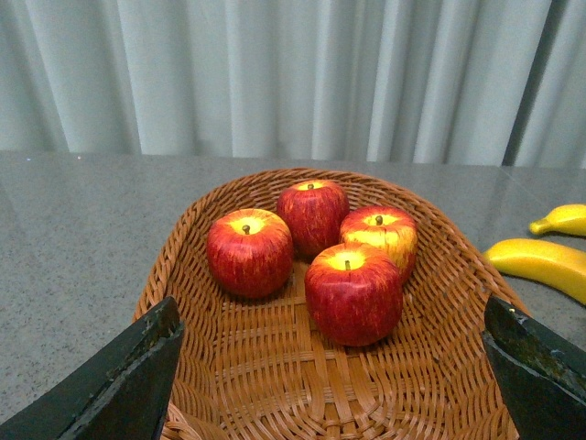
Operator: Which way and how far, horizontally and vertically, to line the fingers up with the apple basket at (261, 375) (millimetres)? Answer in a sentence.
Robot: The gripper is lined up with the apple basket at (261, 375) once it moves 30 millimeters to the left and 142 millimeters down.
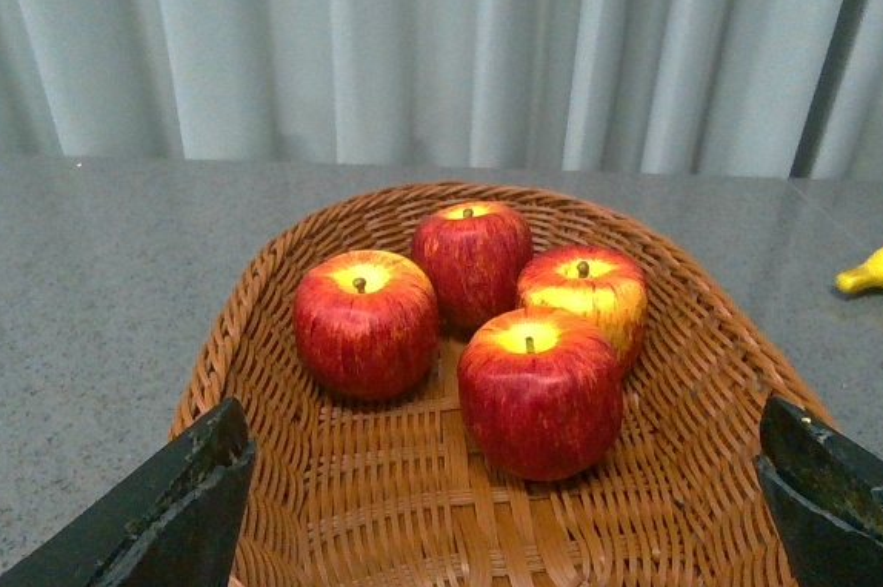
Operator: Which way and how far, horizontally and vertically, to line the fingers up with the apple basket at (382, 530) (millimetres)? Answer in a sentence.
Robot: The gripper is lined up with the apple basket at (382, 530) once it moves 31 millimeters to the left and 142 millimeters down.
